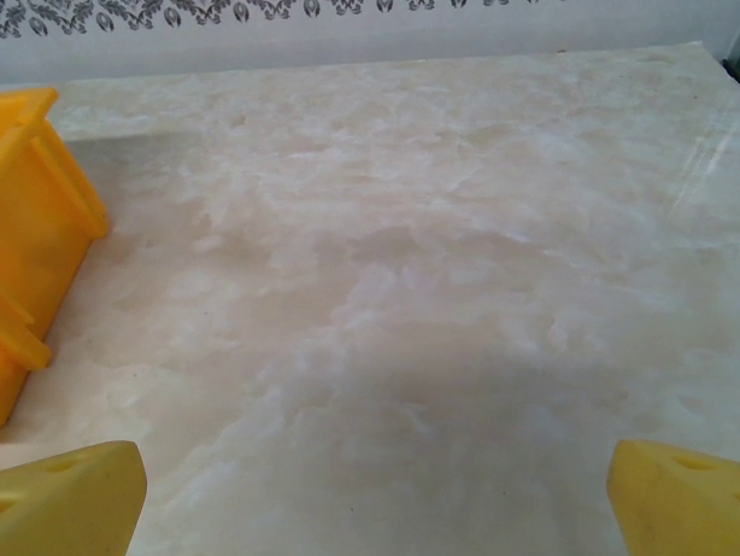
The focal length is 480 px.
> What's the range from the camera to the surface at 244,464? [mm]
191 millimetres
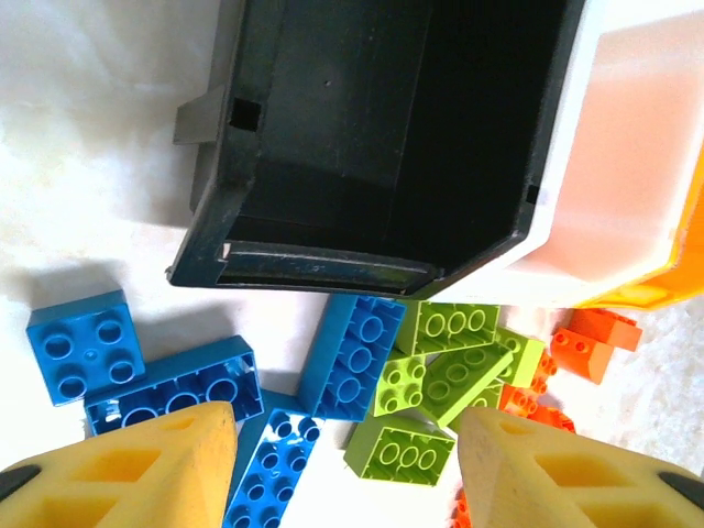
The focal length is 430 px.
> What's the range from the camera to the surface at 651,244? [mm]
232 millimetres
